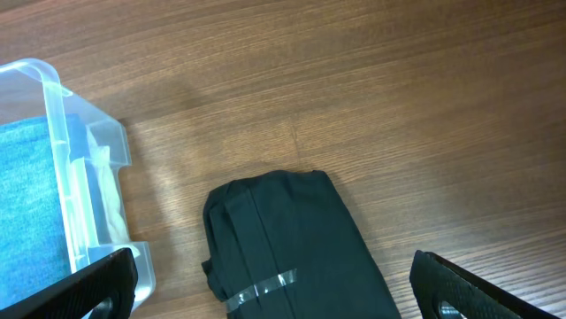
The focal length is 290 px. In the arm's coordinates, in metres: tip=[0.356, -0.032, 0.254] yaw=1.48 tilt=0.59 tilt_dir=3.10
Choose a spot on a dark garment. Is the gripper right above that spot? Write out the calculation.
Dark garment: at (279, 225)
Spot straight below the gripper: (288, 222)
Error right in the image ≈ -0.010 m
Error up in the image ≈ -0.003 m
Image right, in the arm's axes = (cos(yaw), sin(yaw)) = (cos(1.48), sin(1.48)) = (0.091, 0.996)
Image up, in the arm's axes = (-sin(yaw), cos(yaw)) = (-0.996, 0.091)
Move = error right · image right + error up · image up = -0.010 · (0.091, 0.996) + (-0.003) · (-0.996, 0.091) = (0.002, -0.010) m
Target = tip + move = (0.356, -0.032) + (0.002, -0.010) = (0.358, -0.042) m
Distance to move = √(0.002² + (-0.010)²) = 0.010 m
Lined up (within 0.02 m)? 0.010 < 0.02, so yes
